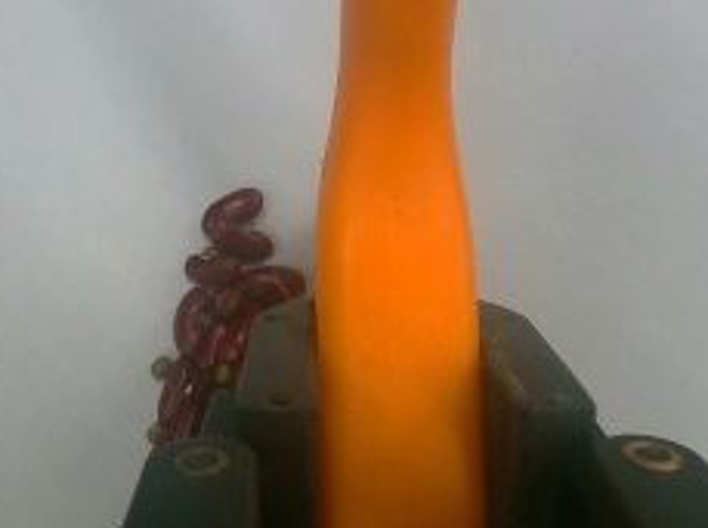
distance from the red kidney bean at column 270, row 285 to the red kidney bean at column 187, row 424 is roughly 4 centimetres
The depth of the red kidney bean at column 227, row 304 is 16 centimetres.
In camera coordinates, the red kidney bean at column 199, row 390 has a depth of 16 centimetres.
